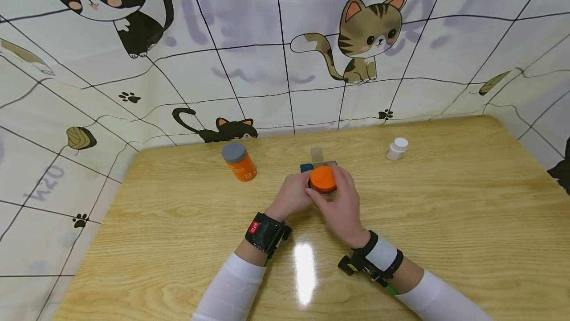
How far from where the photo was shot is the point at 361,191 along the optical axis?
46.7 cm

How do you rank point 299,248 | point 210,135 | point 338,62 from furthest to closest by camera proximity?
point 299,248
point 210,135
point 338,62

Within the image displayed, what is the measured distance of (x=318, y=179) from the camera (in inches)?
14.91

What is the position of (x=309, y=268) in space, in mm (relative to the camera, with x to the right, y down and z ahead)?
(230, 974, 1726)

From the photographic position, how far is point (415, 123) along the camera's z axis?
55.9 cm

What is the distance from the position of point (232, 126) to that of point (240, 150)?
146 millimetres

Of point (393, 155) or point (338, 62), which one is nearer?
point (338, 62)

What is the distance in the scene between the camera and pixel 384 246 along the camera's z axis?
310 millimetres

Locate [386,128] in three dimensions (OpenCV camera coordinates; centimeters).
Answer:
(28.2, -9.8, 57.1)

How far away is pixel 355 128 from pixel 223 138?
37.0cm

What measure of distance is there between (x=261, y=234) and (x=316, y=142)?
0.312 metres

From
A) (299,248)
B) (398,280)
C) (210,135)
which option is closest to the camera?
(398,280)

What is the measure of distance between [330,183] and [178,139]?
0.462 meters

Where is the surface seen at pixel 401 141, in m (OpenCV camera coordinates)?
(0.261, -0.047, 0.461)

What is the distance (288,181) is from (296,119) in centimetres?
22.1

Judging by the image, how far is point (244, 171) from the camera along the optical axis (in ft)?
1.593

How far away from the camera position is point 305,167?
1.643 ft

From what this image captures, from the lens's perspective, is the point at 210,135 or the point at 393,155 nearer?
the point at 393,155

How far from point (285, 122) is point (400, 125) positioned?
0.308 meters

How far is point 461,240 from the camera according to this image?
1.240 feet

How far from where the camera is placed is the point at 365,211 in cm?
43.8

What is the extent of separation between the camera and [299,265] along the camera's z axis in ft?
6.526

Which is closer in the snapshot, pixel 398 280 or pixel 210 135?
pixel 398 280
